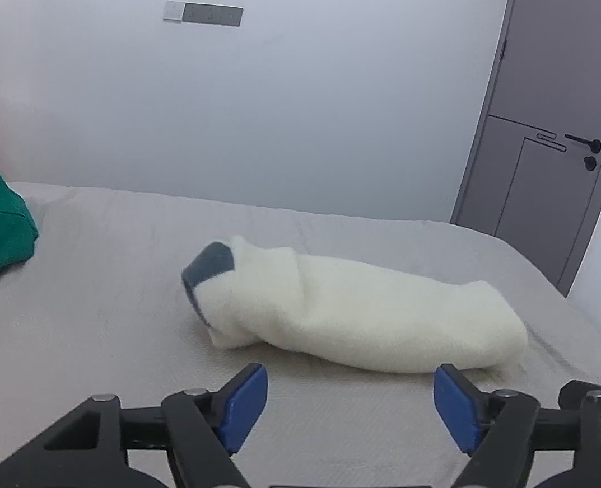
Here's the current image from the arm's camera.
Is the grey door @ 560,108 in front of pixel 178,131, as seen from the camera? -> yes
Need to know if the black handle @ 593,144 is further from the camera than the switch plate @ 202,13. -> no
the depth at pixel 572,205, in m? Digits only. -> 1.28
